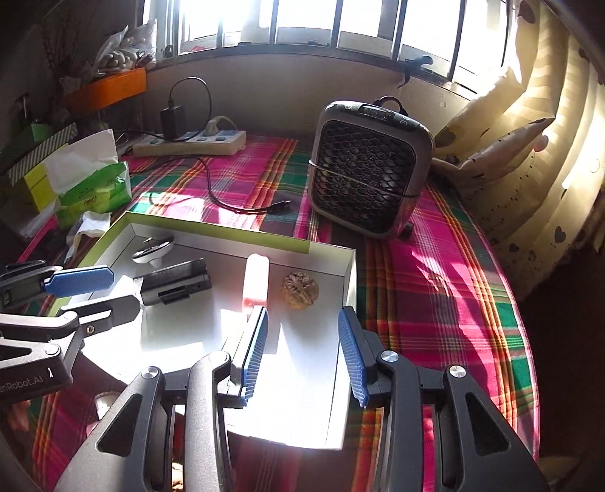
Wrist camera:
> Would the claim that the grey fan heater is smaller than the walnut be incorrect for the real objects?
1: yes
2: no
1
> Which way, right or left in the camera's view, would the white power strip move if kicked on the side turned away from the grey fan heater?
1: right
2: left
1
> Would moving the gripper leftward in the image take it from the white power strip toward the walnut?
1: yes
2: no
2
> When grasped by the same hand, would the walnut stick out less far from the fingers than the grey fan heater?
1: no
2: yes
2
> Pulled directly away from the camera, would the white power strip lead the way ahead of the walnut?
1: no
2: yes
2
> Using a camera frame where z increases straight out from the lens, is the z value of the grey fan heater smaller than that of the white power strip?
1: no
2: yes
2
